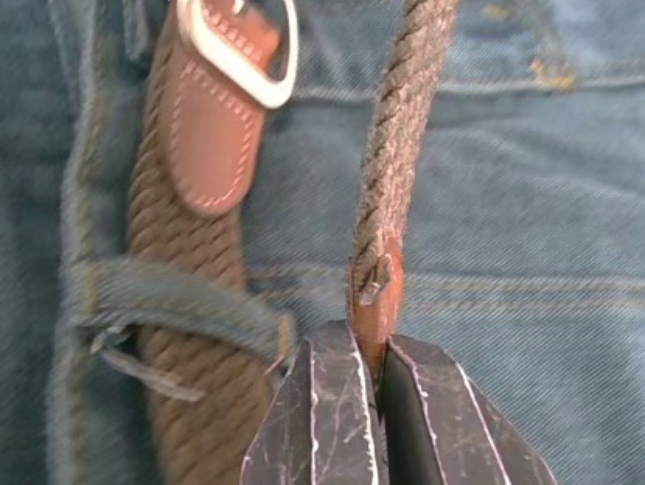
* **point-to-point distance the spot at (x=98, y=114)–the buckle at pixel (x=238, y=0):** 2.0 in
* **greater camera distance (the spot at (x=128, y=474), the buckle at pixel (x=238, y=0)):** the buckle at pixel (x=238, y=0)
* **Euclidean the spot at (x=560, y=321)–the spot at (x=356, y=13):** 4.5 in
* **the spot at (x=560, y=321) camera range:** 7.2 in
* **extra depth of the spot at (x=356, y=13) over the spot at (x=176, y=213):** 2.4 in
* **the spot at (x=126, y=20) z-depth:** 6.0 in
